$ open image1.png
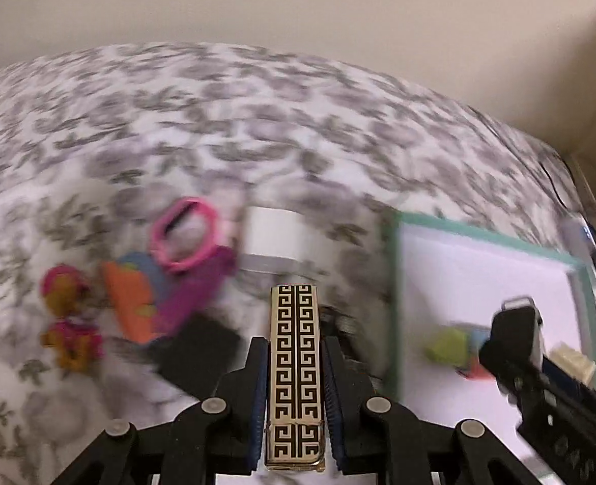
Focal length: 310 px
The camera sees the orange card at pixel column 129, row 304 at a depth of 18.8cm.
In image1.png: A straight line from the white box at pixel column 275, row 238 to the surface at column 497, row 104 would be 51.1cm long.
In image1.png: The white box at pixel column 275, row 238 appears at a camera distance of 22.5cm.
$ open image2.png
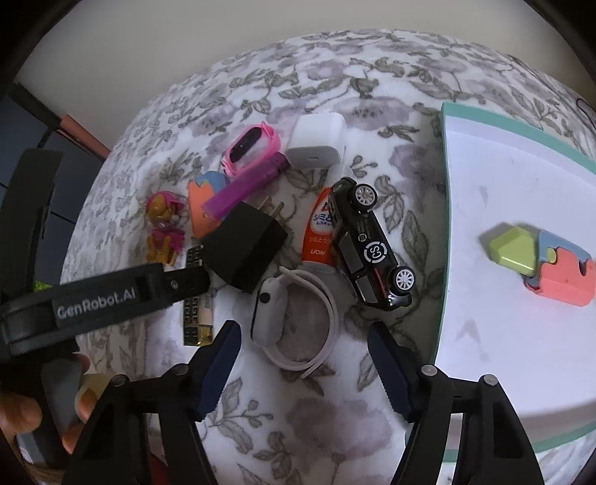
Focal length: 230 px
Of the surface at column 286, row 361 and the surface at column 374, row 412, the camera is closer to the surface at column 374, row 412.
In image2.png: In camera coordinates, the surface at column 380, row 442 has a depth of 10.4cm.
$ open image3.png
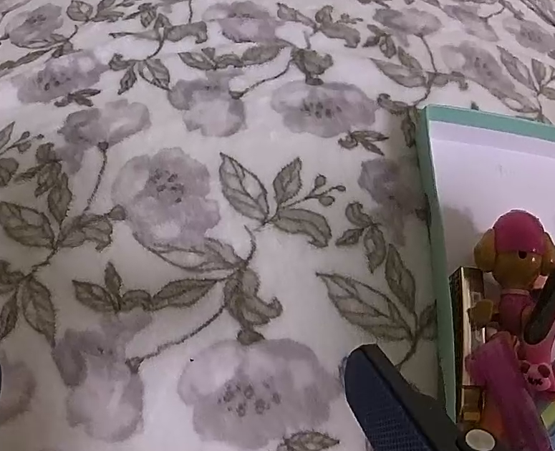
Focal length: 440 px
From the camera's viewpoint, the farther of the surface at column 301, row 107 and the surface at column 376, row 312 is the surface at column 301, row 107.
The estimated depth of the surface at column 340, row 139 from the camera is 29.3cm.
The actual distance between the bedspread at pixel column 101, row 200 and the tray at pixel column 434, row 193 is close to 20.1cm.
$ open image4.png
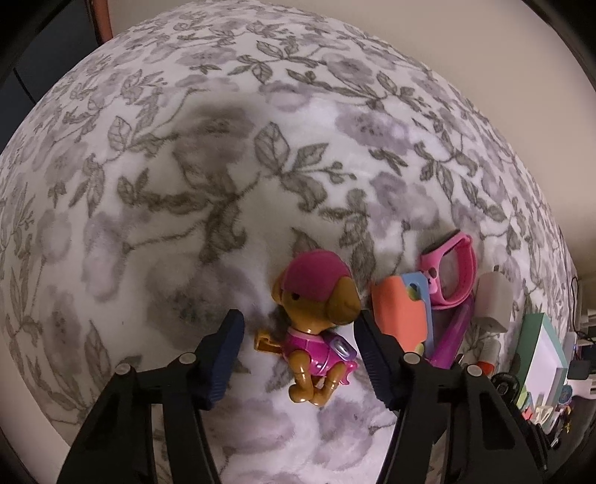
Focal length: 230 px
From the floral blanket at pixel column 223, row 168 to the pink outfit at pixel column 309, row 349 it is 12.4cm.
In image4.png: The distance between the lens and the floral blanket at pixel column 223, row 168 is 14.1cm.
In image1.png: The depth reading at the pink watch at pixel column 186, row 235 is 24.4cm.
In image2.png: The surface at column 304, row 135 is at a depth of 15.5cm.
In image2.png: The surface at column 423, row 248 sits 13.0cm from the camera.
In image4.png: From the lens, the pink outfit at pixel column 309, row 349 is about 10.3cm away.
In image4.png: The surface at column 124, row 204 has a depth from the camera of 12.4cm.
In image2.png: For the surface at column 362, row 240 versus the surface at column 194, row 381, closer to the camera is the surface at column 194, row 381.
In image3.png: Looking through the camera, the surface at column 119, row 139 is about 28.3cm away.
